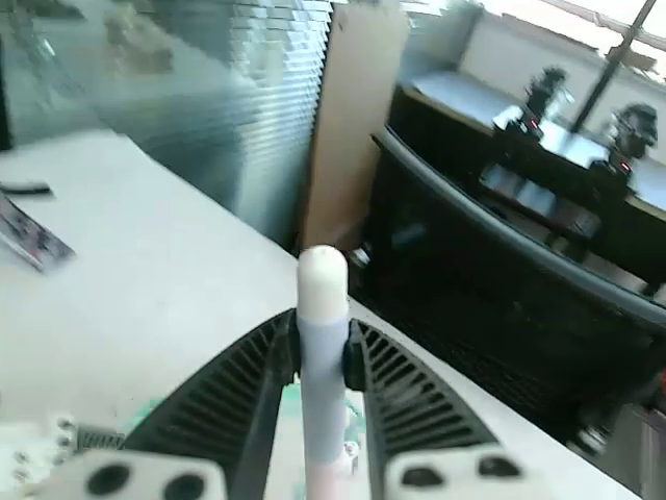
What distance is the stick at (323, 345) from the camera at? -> Somewhere near 0.132 meters.
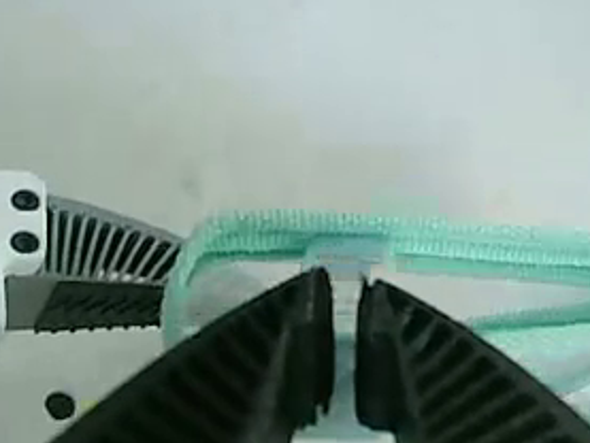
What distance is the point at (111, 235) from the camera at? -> Somewhere near 0.231 meters.
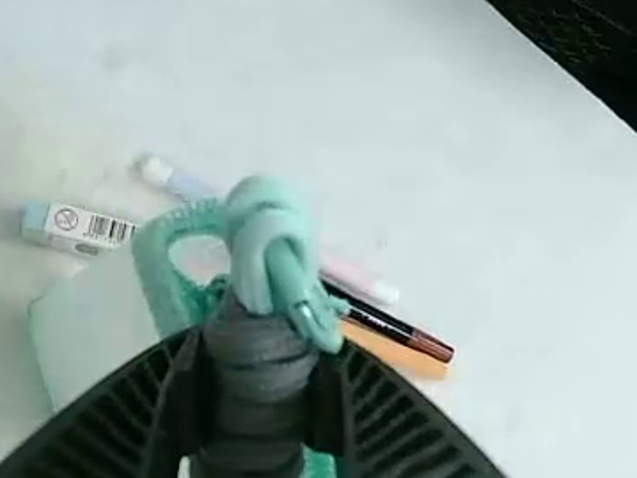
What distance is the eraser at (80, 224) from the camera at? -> Somewhere near 0.354 meters.
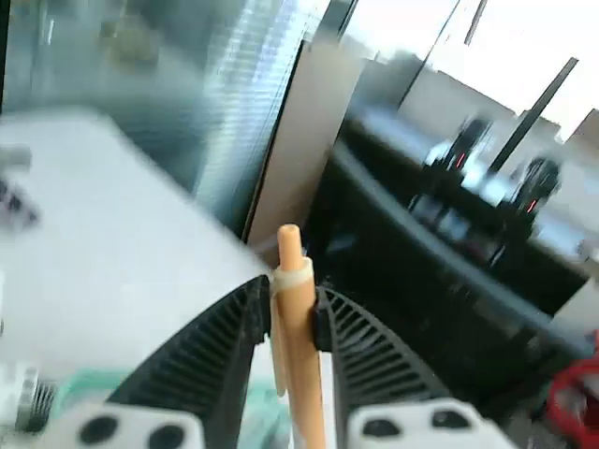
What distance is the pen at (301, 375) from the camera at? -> Somewhere near 0.140 meters.
